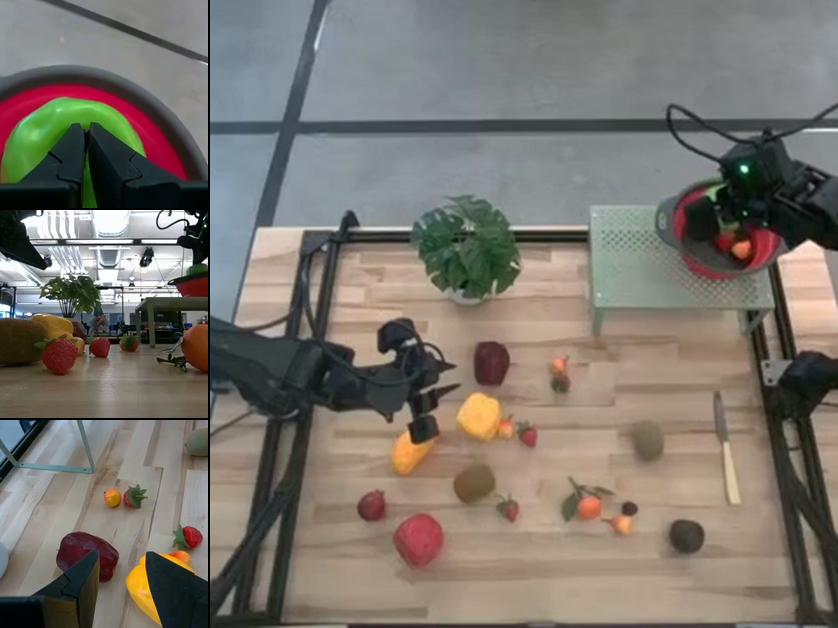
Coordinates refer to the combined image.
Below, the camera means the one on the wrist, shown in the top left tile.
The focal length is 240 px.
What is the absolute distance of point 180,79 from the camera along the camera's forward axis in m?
1.66

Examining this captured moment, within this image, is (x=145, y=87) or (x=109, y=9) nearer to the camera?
(x=145, y=87)

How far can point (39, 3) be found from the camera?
1559 mm

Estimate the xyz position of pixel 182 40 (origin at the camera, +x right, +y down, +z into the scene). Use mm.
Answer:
(572, -470, 1822)

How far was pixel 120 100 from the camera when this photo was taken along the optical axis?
0.677 ft

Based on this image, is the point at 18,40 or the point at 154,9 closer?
the point at 18,40

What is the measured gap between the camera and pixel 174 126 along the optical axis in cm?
19.5

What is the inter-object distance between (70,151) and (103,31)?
5.368ft

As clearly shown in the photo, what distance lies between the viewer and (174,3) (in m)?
1.97

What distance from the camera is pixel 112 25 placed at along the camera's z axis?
65.90 inches

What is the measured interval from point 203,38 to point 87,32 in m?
0.90

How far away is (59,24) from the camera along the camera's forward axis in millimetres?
1542

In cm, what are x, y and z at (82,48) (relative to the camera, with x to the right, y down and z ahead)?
(-14.3, -36.2, 152.0)

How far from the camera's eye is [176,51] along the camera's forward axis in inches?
69.15

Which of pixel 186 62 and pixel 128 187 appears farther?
pixel 186 62

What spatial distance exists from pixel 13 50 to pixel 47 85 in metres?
1.31

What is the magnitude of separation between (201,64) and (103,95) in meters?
1.73
